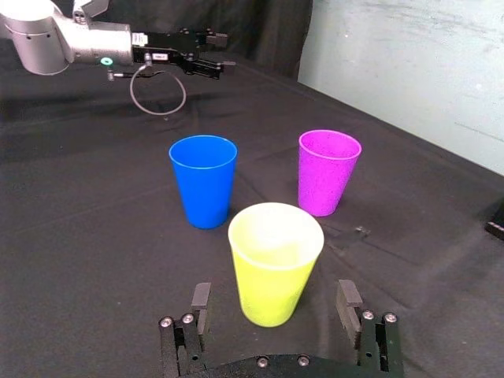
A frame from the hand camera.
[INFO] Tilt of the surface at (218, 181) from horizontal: 82°
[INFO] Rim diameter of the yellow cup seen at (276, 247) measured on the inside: 5.8 cm
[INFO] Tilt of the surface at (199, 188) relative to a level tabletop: 81°
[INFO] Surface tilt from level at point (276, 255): 72°
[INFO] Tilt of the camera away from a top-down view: 54°
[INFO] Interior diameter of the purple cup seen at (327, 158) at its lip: 6.1 cm
